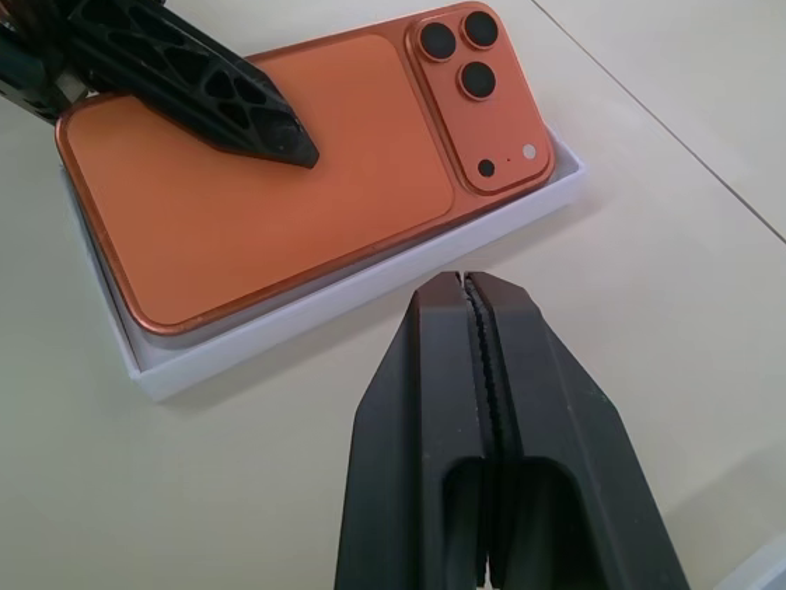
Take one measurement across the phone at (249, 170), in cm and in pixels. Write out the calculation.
Real size ≈ 15.9 cm
Opposite edges: (92, 234), (518, 63)
Apparent size = √((518 - 92)² + (234 - 63)²) = 459 px
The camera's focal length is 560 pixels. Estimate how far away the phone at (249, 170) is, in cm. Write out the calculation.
Distance = focal length × real size / apparent size = 560 × 15.9 / 459 = 19.4 cm
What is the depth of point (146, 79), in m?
0.153
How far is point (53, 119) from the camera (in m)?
0.162
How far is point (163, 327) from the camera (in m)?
0.157
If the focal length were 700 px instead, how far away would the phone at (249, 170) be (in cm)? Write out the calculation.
Distance = focal length × real size / apparent size = 700 × 15.9 / 459 = 24.2 cm
